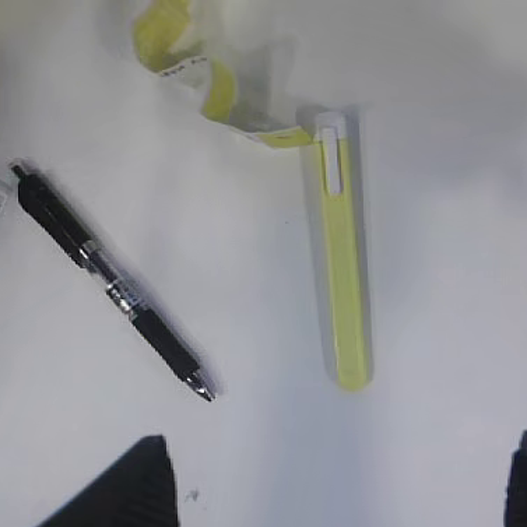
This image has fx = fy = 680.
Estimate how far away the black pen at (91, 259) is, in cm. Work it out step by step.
True size ≈ 14.8 cm
Opposite edges: (12, 169), (213, 398)
Size in pixels = √((213 - 12)² + (398 - 169)²) = 305 px
Depth = focal length · true size / size in pixels = 680 · 14.8 / 305 = 33.0 cm
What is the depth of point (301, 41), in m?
0.316
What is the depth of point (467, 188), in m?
0.313
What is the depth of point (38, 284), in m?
0.346
